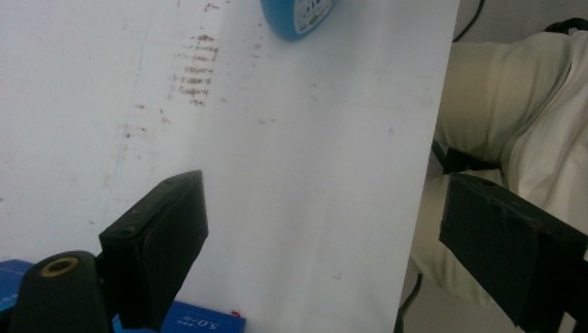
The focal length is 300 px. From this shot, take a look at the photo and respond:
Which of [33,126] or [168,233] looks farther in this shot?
[33,126]

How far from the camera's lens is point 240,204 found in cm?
29.4

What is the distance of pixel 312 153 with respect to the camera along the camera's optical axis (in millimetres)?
293

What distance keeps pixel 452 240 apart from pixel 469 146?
16.46 inches

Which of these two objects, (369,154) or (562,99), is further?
(562,99)

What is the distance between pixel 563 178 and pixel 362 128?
23.7 centimetres

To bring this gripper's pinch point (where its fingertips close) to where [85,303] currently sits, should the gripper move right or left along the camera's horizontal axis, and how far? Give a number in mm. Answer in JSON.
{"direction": "left", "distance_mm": 47}

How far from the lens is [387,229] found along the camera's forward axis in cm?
28.4

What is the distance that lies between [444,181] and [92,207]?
452mm

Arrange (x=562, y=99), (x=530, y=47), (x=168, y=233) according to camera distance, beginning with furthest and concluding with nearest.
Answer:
(x=530, y=47) > (x=562, y=99) > (x=168, y=233)

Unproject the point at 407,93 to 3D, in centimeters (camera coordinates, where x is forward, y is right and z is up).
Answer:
(29.1, 11.1, 7.1)

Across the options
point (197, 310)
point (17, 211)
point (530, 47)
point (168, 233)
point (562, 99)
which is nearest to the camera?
point (168, 233)

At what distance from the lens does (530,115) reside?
1.238ft

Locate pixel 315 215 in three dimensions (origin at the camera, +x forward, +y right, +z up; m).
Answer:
(0.288, 0.022, -0.047)

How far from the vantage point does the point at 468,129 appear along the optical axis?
1.398 feet

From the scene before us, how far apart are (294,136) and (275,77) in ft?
0.208

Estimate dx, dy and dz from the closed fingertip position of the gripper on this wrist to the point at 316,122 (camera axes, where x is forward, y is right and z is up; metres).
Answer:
(0.182, 0.013, 0.049)

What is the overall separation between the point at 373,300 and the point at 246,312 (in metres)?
0.122

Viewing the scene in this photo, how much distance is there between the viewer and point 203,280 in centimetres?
29.1

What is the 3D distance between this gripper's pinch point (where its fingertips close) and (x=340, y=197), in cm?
18.1

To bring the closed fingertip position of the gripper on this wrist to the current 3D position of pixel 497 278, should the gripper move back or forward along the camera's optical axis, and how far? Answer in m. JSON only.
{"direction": "back", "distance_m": 0.037}

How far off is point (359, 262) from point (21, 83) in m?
0.395

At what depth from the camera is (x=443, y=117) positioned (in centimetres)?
43.5

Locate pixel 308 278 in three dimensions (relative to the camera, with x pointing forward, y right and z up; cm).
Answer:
(28.5, 1.5, -10.6)

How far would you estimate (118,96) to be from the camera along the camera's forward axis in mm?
308

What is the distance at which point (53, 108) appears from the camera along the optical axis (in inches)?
12.28

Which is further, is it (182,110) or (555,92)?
(555,92)
